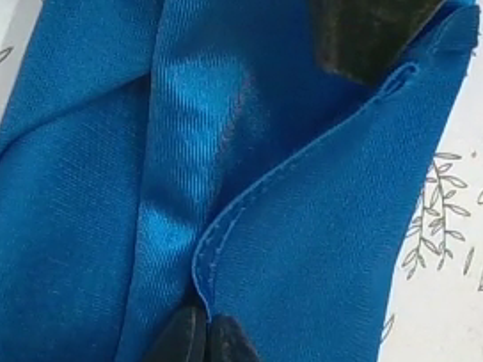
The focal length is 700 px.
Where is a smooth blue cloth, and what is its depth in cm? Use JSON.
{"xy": [178, 153], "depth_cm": 13.4}
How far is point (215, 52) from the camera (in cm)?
13.3
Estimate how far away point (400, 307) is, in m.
0.182
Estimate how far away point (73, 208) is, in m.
0.133
